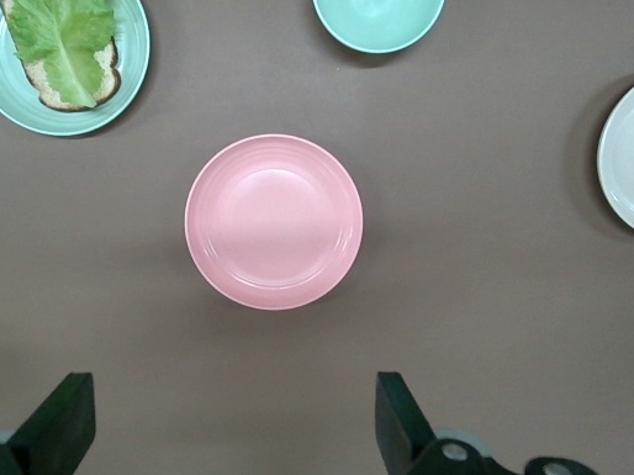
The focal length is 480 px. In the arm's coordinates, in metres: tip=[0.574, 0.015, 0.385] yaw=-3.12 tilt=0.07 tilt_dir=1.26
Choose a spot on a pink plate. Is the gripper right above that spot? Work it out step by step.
Pink plate: at (271, 204)
Where the gripper would land: (265, 205)
Error right in the picture ≈ 0.008 m
Error up in the picture ≈ 0.002 m
Picture right, in the arm's axes = (cos(yaw), sin(yaw)) = (cos(-3.12), sin(-3.12)) = (-1.000, -0.022)
Picture up, in the arm's axes = (-sin(yaw), cos(yaw)) = (0.022, -1.000)
Move = error right * picture right + error up * picture up = 0.008 * (-1.000, -0.022) + 0.002 * (0.022, -1.000) = (-0.008, -0.002) m
Goal = tip + move = (0.574, 0.015) + (-0.008, -0.002) = (0.566, 0.013) m
Distance to move = sqrt((-0.008)^2 + (-0.002)^2) = 0.008 m
Lined up (within 0.02 m)? 0.008 < 0.02, so yes
